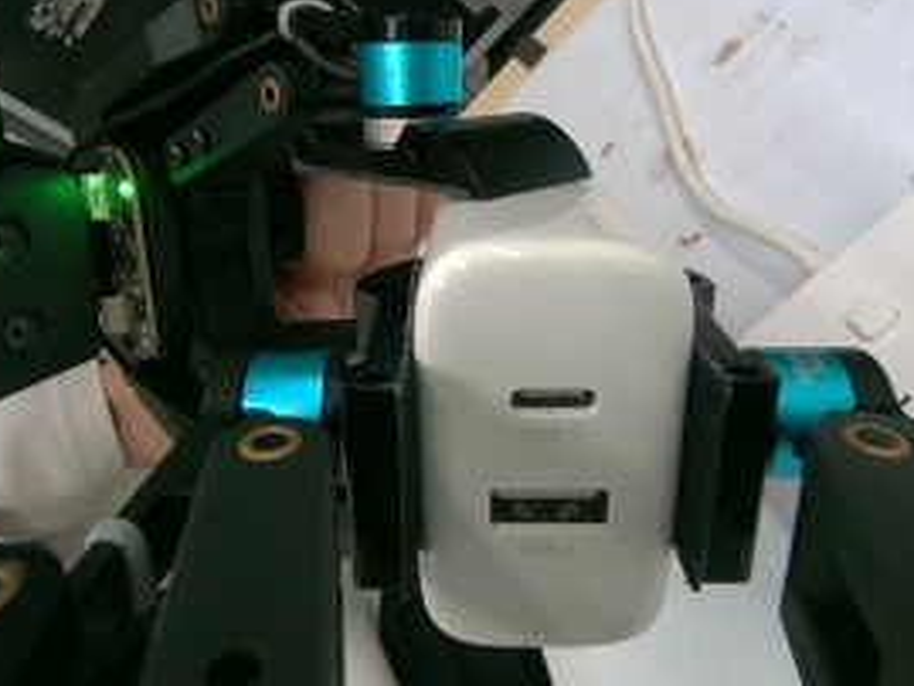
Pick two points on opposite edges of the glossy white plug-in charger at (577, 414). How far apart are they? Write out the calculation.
True span: about 3.0 cm
Edges: (423, 414), (681, 414)
Span in pixels = 681 - 423 = 258 px
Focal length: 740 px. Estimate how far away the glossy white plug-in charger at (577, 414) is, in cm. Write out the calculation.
Distance from the camera = focal length * true span / span in pixels = 740 * 3.0 / 258 = 8.6 cm
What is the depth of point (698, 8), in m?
0.417
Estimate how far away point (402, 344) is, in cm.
8.8
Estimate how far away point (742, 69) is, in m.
0.366
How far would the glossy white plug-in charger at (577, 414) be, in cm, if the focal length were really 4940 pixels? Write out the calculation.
Distance from the camera = focal length * true span / span in pixels = 4940 * 3.0 / 258 = 57.4 cm
